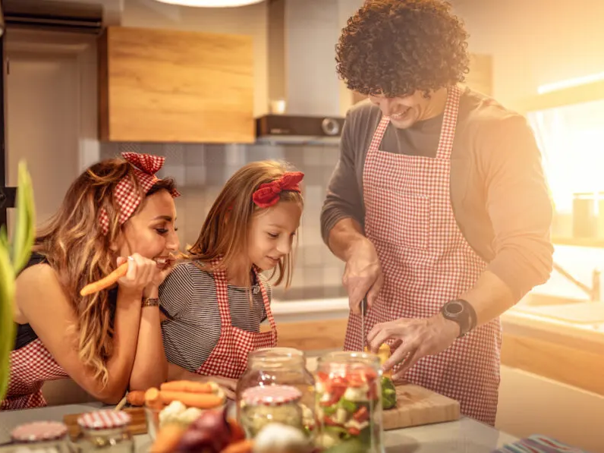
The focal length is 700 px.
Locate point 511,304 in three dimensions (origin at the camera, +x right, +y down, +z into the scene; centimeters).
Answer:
(47, 18, 161)

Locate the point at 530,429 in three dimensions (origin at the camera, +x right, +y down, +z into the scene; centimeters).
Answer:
(79, 70, 246)

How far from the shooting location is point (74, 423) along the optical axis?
115 cm

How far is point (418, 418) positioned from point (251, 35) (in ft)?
9.15

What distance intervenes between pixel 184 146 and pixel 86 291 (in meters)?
2.25

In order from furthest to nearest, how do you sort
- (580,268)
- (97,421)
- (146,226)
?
1. (580,268)
2. (146,226)
3. (97,421)

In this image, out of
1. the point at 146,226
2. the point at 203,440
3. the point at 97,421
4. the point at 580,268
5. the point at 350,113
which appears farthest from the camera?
the point at 580,268

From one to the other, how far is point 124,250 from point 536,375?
1552mm

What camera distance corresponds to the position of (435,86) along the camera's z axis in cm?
169

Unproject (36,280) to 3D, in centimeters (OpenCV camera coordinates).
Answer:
(-55, 11, 144)

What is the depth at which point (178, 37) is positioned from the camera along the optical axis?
124 inches

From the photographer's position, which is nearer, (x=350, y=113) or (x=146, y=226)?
(x=146, y=226)

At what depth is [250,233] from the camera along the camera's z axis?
1742 millimetres

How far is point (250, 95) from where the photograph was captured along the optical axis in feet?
10.8

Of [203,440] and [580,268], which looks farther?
[580,268]

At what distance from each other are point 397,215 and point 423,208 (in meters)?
0.08

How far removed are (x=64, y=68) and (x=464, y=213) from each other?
2.32 metres

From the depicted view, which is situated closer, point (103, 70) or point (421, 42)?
point (421, 42)

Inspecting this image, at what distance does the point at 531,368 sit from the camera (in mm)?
2481

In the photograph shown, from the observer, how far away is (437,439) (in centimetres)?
115

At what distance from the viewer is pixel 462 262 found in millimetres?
1751

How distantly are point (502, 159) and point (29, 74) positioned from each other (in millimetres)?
2452

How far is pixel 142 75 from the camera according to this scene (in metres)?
3.07
